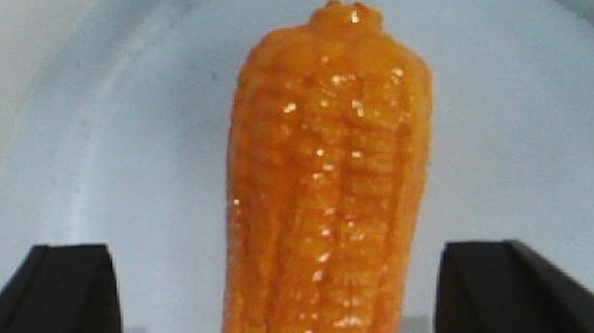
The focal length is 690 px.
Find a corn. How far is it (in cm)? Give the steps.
Position in the image: (329, 255)
Edges: (228, 229), (413, 239)
Apparent size = √((413 - 228)² + (239 - 229)²) = 185 px
Real size ≈ 3.6 cm
Distance = focal length · real size / apparent size = 690 · 3.6 / 185 = 13.4 cm
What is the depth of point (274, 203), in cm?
12.9
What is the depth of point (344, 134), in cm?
12.5
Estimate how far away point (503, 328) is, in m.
0.091
